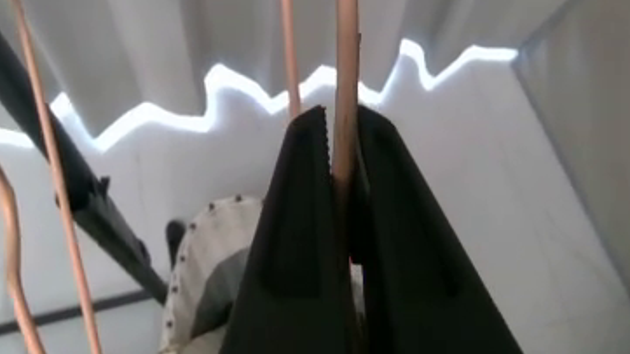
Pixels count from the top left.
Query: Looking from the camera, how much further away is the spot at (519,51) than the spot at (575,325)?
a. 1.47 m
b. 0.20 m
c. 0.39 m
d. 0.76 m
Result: b
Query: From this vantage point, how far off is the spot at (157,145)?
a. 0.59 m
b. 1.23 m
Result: b
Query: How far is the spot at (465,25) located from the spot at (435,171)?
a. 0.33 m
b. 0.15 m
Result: a
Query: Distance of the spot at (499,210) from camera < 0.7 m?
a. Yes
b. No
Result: b
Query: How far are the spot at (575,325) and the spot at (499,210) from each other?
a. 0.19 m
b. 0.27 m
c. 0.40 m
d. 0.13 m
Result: b
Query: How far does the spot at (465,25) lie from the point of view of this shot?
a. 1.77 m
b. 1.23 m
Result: b
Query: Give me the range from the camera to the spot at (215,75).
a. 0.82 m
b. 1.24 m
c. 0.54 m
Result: b
